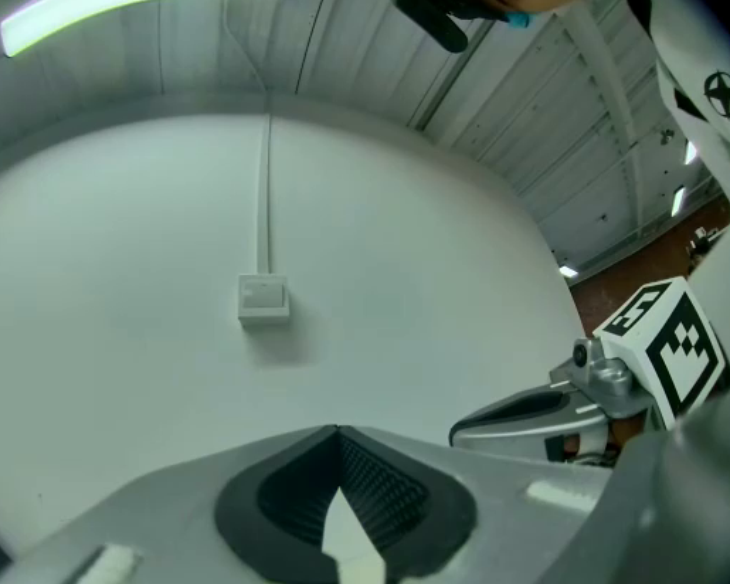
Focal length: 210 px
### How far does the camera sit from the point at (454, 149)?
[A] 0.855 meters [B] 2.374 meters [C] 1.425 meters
[C]

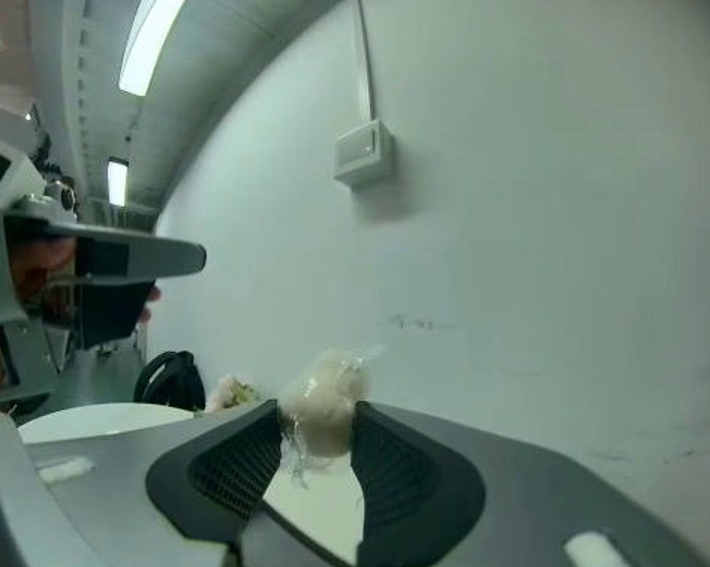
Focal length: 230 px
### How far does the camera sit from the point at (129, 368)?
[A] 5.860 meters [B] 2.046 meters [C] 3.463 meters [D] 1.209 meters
[B]

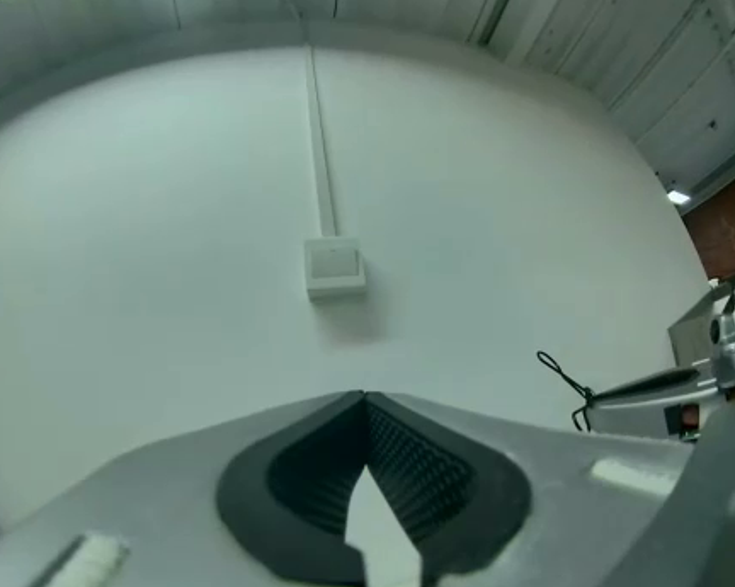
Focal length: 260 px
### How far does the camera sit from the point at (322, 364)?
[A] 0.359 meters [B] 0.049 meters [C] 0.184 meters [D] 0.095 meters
[A]

